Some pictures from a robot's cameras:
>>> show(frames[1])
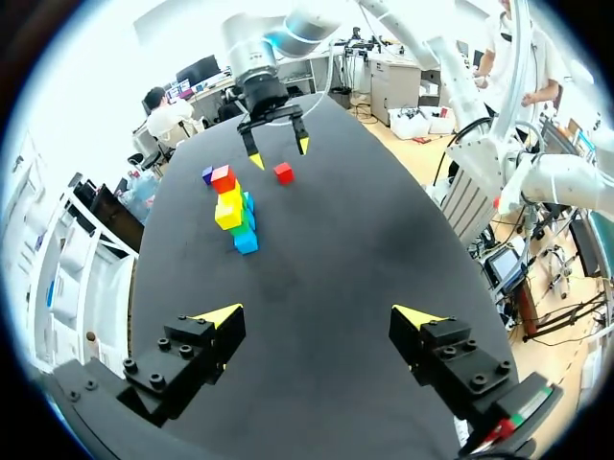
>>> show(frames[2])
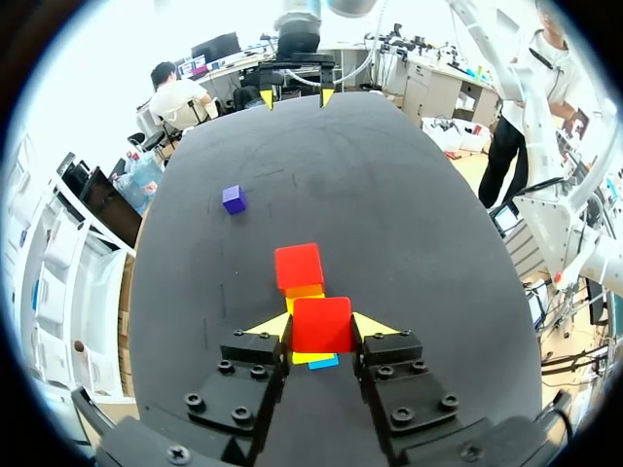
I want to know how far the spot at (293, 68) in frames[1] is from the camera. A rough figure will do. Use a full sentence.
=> The camera sees the spot at (293, 68) in frames[1] at a depth of 2089 mm.
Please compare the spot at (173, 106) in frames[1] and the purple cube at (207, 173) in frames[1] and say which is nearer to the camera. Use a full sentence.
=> Checking the spot at (173, 106) in frames[1] against the purple cube at (207, 173) in frames[1], the one with less depth is the purple cube at (207, 173) in frames[1].
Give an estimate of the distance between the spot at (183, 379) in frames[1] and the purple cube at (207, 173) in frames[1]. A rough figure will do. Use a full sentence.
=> Measured in 3D, the distance from the spot at (183, 379) in frames[1] to the purple cube at (207, 173) in frames[1] is 500 mm.
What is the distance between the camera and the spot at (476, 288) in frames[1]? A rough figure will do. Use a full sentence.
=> The spot at (476, 288) in frames[1] has a depth from the camera of 237 mm.
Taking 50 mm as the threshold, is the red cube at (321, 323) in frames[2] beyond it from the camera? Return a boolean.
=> true
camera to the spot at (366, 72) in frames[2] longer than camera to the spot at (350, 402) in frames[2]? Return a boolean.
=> true
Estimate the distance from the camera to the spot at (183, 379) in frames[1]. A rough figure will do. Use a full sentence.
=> The range from the camera to the spot at (183, 379) in frames[1] is 43 mm.
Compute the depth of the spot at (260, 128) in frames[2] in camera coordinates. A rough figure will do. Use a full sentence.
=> The spot at (260, 128) in frames[2] lies at roughly 458 mm from the camera.
